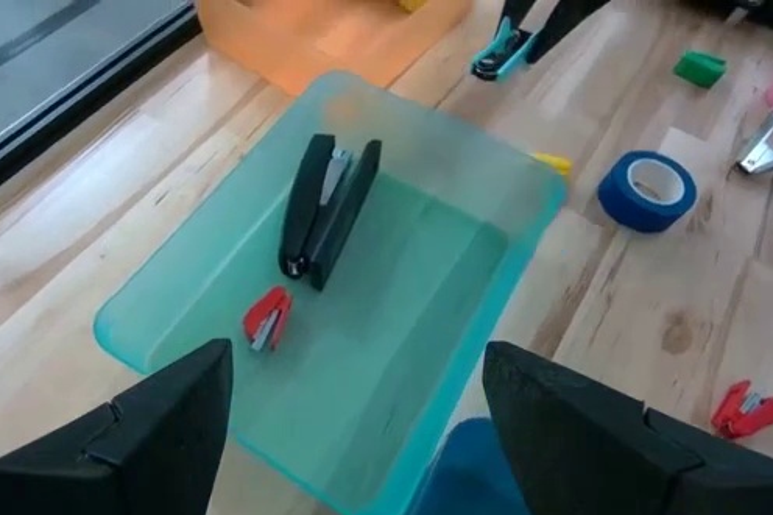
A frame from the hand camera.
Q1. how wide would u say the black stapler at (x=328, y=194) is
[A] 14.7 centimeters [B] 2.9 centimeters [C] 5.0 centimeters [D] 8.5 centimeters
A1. [C] 5.0 centimeters

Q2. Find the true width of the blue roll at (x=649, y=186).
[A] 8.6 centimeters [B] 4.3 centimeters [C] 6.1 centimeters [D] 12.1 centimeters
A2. [C] 6.1 centimeters

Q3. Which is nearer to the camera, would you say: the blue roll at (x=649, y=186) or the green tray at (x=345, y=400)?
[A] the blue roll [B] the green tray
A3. [B] the green tray

